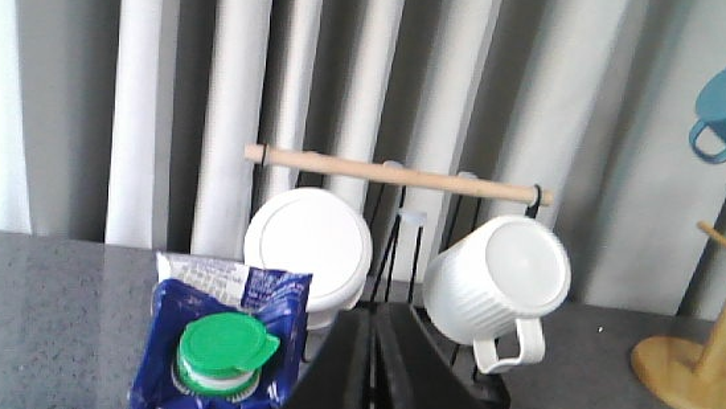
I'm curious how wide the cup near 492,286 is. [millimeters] 114
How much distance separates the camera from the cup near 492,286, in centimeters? 44.5
